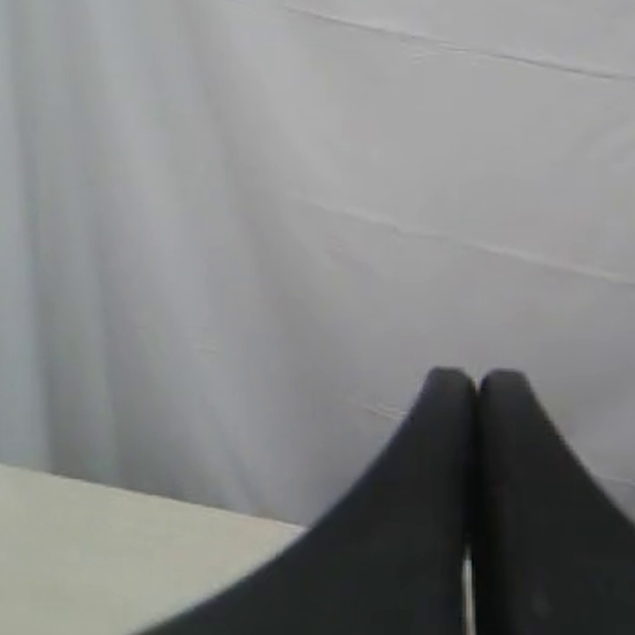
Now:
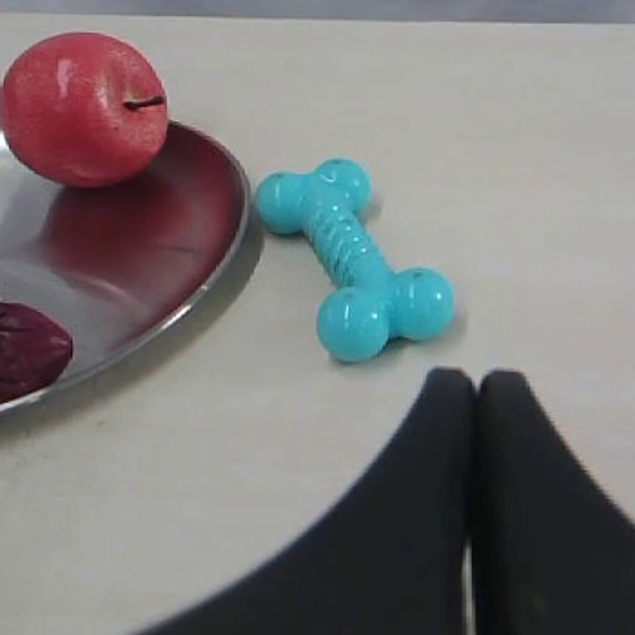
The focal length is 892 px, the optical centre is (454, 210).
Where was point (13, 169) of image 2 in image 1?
out of view
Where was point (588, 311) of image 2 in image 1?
out of view
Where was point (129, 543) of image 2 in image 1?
out of view
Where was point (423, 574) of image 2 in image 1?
on the gripper
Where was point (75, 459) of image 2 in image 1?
out of view
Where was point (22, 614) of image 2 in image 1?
out of view
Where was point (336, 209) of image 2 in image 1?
out of view
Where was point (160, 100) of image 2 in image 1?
out of view
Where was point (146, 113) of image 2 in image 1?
out of view
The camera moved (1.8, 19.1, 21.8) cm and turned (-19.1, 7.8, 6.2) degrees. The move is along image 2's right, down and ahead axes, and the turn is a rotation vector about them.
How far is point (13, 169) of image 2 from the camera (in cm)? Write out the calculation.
Match in image 1: out of view, so can't triangulate
Depth ≈ 50.5 cm
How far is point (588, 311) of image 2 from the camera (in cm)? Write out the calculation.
Match in image 1: out of view, so can't triangulate
Depth ≈ 40.3 cm
